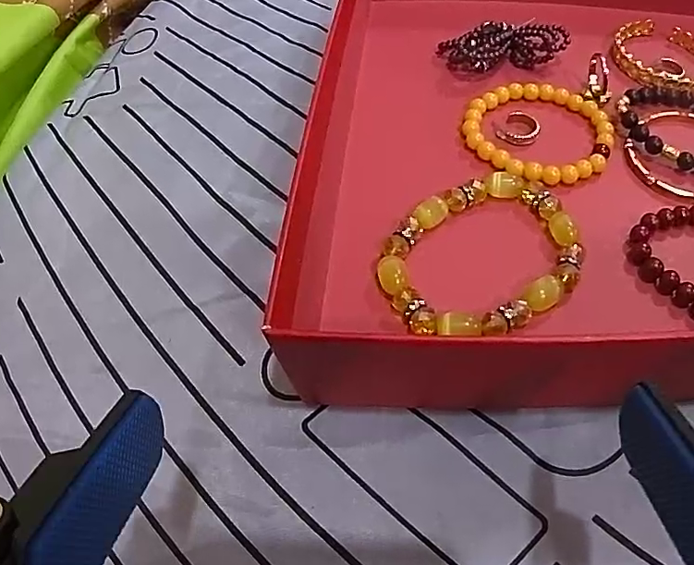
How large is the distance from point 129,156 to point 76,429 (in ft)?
0.42

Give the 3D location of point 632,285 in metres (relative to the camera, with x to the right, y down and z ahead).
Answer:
(0.098, 0.003, 0.178)

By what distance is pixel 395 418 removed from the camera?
16.7 centimetres

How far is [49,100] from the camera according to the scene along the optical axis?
0.30m

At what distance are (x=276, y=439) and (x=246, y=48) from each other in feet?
0.68

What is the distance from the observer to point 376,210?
0.685 feet

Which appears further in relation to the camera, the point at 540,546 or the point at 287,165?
the point at 287,165

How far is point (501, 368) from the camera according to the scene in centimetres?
13.6

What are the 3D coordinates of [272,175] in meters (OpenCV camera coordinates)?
(-0.031, -0.043, 0.228)

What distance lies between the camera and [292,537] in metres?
0.15

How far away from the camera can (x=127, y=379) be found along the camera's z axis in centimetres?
18.3

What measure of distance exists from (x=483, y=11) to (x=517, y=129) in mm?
99

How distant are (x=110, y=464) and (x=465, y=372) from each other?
0.283 feet

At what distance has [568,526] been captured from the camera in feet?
0.47

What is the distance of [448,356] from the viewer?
132 millimetres

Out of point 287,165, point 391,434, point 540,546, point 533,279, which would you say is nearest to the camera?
point 540,546

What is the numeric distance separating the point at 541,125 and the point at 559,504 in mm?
156

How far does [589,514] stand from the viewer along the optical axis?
0.14 metres

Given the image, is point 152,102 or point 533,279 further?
point 152,102

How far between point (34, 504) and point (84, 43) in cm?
33.2

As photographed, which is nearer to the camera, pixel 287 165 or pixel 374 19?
pixel 287 165

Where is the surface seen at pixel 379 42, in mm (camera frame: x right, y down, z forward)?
(15, -121, 269)

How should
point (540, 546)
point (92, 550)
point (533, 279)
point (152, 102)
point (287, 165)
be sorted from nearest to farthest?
point (92, 550)
point (540, 546)
point (533, 279)
point (287, 165)
point (152, 102)
